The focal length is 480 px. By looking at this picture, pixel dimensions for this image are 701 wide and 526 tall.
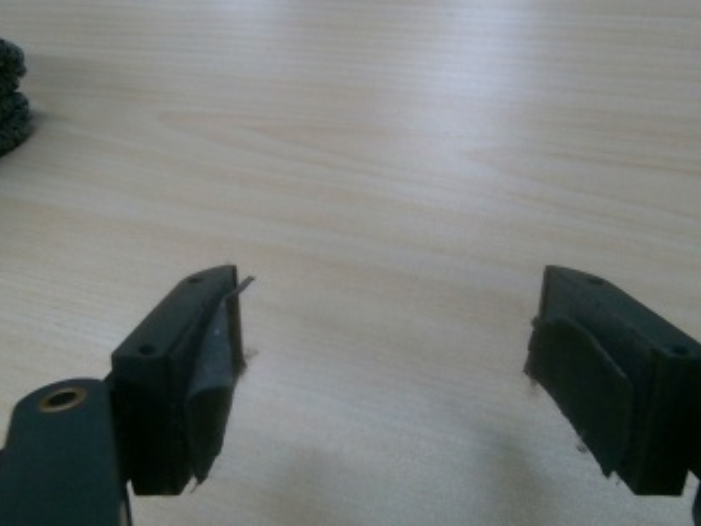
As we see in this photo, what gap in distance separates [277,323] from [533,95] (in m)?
0.155

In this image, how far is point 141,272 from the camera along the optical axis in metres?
0.172

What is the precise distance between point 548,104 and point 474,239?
89 millimetres

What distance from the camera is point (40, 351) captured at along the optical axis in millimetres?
154

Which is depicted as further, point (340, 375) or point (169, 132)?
point (169, 132)

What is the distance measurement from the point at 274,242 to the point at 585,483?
120 millimetres

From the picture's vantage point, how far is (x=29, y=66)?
0.270 m

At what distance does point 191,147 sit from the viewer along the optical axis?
214 mm

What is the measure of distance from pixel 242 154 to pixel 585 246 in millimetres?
141

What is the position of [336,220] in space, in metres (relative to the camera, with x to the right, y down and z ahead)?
(-0.005, -0.016, 0.178)

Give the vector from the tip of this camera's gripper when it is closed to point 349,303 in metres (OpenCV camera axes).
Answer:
(-0.008, 0.007, 0.041)

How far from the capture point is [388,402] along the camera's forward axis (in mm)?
133

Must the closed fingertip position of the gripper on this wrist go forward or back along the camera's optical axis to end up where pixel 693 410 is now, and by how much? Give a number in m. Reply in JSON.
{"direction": "back", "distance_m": 0.046}

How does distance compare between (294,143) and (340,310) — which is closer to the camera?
(340,310)

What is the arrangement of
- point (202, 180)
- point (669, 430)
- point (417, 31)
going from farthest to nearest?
1. point (417, 31)
2. point (202, 180)
3. point (669, 430)

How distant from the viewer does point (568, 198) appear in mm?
176

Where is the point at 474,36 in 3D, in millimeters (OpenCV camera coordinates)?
(65, -119, 250)

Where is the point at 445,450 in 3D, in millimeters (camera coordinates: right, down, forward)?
(25, 49, 124)

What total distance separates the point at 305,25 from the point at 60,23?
0.164m

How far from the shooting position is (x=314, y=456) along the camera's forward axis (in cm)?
12.6

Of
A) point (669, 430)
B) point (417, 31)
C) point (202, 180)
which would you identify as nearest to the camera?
point (669, 430)

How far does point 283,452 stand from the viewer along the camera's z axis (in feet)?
0.416

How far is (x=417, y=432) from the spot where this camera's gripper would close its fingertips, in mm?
43

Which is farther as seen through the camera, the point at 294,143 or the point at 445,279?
the point at 294,143

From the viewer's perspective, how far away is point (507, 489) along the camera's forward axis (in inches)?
4.60

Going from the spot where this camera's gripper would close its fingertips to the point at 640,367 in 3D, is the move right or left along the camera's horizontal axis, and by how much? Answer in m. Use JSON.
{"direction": "right", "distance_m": 0.034}

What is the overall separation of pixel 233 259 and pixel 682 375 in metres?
0.139
